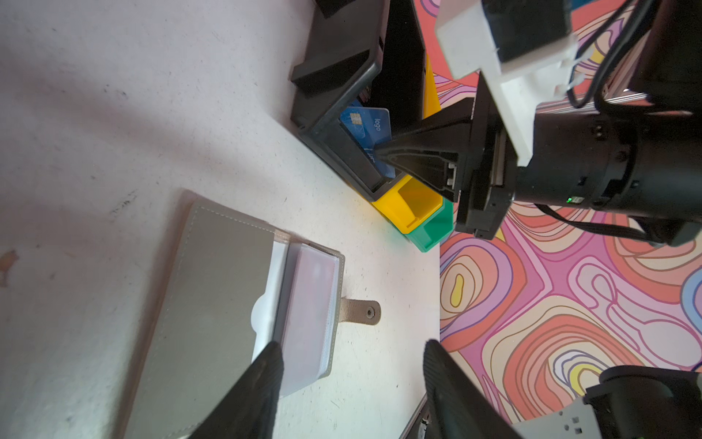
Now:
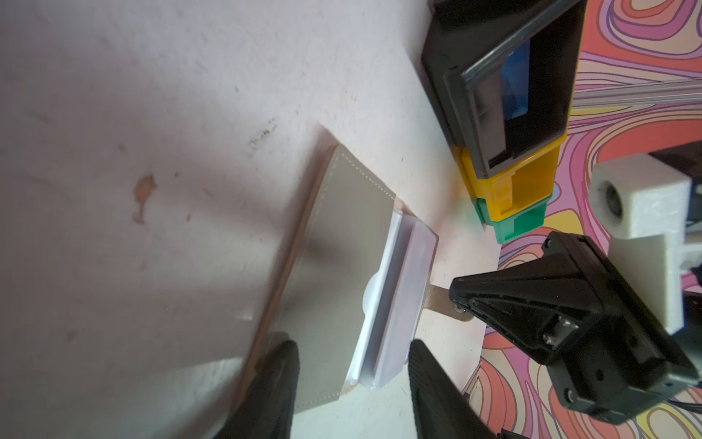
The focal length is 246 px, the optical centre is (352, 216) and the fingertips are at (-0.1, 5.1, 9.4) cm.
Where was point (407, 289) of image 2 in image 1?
[303, 304]
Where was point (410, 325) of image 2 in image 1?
[318, 337]
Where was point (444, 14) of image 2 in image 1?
[306, 85]
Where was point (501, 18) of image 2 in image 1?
[349, 79]
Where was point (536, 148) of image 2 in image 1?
[408, 169]
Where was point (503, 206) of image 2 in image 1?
[406, 219]
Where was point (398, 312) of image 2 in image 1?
[296, 325]
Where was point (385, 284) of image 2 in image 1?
[279, 304]
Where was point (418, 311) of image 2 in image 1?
[329, 324]
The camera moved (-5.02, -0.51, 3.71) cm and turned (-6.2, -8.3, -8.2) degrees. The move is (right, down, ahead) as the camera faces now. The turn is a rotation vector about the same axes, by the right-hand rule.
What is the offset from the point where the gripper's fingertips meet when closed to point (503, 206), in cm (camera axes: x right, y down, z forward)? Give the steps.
Match in image 1: (406, 219)
Lens distortion: small
Without the rotation = (406, 219) rotated by (6.2, 8.3, 8.2) degrees = (446, 203)
Disparity in x = 446 - 503 = -57 px
Pixels from centre = 446 - 352 = 94 px
Depth = (focal length * move right - pixels from centre * move ahead) / disparity = (246 * (-5.02) - 94 * 3.71) / (-57) = (-1234.92 - 348.74) / (-57) = -1583.66 / (-57) = 27.8 cm
Right of the camera = (x - centre x) * depth / focal length = (503 - 352) * 27.8 / 246 = 17.1 cm
Down from the camera = (y - centre y) * depth / focal length = (206 - 216) * 27.8 / 246 = -1.1 cm
From the fingertips = (right, down, depth) - fingertips = (17.1, -1.1, 27.8) - (-0.1, 5.1, 9.4) = (17.2, -6.2, 18.4) cm
Would the fingertips close on that exact spot? no
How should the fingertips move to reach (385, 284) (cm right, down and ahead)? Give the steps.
Match in image 1: (279, 304)
Lens distortion: small
Without the rotation = (279, 304) rotated by (6.2, 8.3, 8.2) degrees = (309, 265)
Disparity in x = 309 - 385 = -76 px
Pixels from centre = 309 - 352 = -43 px
Depth = (focal length * move right - pixels from centre * move ahead) / disparity = (246 * (-5.02) - (-43) * 3.71) / (-76) = (-1234.92 - (-159.53)) / (-76) = -1075.39 / (-76) = 14.1 cm
Right of the camera: about 1.9 cm
Down from the camera: about 3.7 cm
From the fingertips = (right, down, depth) - fingertips = (1.9, 3.7, 14.1) - (-0.1, 5.1, 9.4) = (2.0, -1.4, 4.7) cm
Would the fingertips close on that exact spot? no
